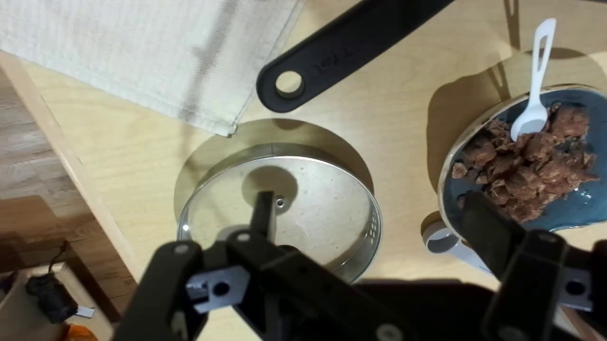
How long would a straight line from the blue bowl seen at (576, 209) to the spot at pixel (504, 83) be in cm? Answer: About 15.7 centimeters.
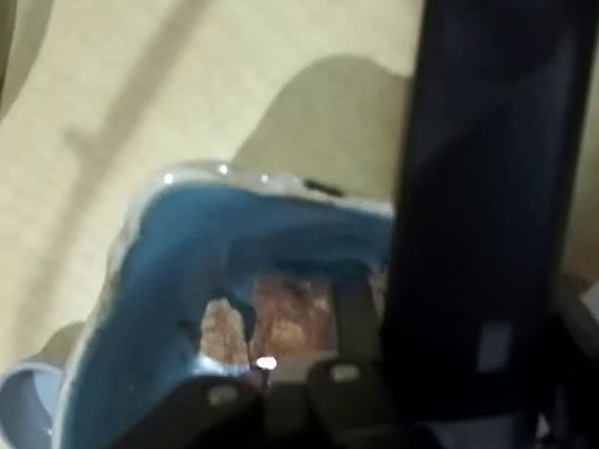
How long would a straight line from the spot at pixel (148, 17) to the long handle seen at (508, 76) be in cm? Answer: About 13.0 centimeters.
